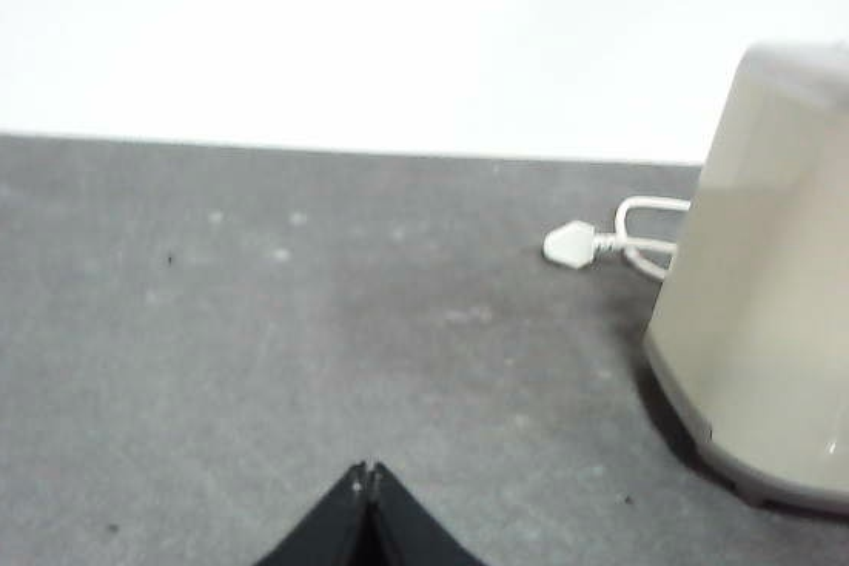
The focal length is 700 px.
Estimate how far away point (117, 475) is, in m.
0.297
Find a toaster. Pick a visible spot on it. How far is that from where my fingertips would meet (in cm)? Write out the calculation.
Where the fingertips would meet: pixel (373, 513), depth ≈ 12.3 cm
Toaster: pixel (772, 283), depth ≈ 27.9 cm
Ahead = object depth - fingertip depth = 27.9 - 12.3 = 15.6 cm
Right of the fingertips ≈ 16.0 cm
Down from the fingertips ≈ -5.4 cm
Straight-line distance = √(ahead² + right² + down²) = √(15.6² + 16.0² + (-5.4)²) = 23.0 cm
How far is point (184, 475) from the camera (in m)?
0.300
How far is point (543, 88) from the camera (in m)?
0.722
